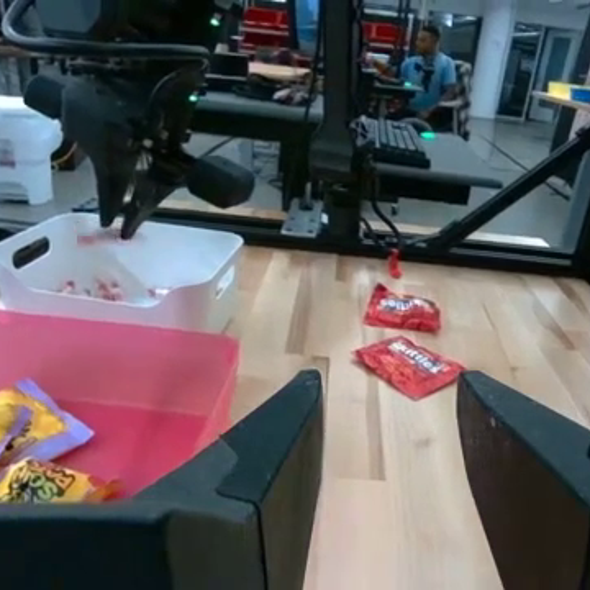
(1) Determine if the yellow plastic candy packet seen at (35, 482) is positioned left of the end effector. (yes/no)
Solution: Yes.
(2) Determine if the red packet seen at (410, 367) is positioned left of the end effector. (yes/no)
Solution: No.
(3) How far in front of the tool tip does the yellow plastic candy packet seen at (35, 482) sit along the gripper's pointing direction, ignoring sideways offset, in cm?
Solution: 13.7
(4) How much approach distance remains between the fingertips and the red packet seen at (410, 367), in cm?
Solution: 34.4
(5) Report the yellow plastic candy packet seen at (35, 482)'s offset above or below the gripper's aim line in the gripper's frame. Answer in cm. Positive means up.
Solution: -13.5
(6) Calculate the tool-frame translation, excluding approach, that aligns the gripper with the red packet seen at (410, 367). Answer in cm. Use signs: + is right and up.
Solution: 5.0, -17.1
